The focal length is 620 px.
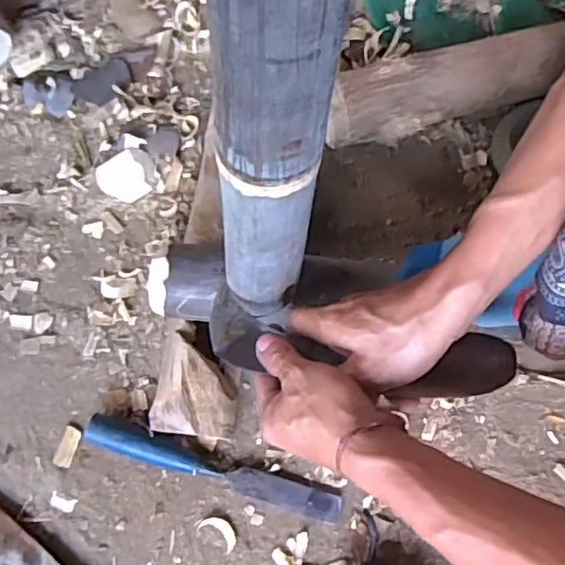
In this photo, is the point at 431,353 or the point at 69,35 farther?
the point at 69,35

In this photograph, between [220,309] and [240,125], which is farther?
[220,309]

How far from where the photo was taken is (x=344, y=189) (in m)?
0.615

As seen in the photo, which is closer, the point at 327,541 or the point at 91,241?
the point at 327,541

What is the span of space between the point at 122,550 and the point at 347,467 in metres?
0.276

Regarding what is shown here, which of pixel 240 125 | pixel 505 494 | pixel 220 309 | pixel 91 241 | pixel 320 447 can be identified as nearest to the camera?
pixel 240 125

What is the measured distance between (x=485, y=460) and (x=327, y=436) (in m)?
0.248

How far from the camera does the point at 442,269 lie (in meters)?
0.372

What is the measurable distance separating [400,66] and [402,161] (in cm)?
9.4

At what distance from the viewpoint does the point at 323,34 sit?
0.777 feet

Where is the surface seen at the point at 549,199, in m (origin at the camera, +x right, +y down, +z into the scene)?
(0.148, -0.045, 0.347)

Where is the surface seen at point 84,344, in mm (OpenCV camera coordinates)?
(-185, 59, 573)

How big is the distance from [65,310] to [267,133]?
37.5cm

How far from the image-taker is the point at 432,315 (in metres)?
0.368

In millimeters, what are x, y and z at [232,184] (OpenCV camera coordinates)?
(-26, -51, 328)

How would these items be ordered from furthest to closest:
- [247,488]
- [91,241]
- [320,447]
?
[91,241]
[247,488]
[320,447]

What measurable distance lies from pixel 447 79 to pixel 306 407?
0.352 meters

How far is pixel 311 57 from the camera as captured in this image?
244mm

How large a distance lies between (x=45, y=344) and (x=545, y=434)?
1.526 feet

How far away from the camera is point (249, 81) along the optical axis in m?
0.255

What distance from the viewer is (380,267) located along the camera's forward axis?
1.669 feet

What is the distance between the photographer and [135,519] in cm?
52.2

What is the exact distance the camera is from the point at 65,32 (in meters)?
0.668
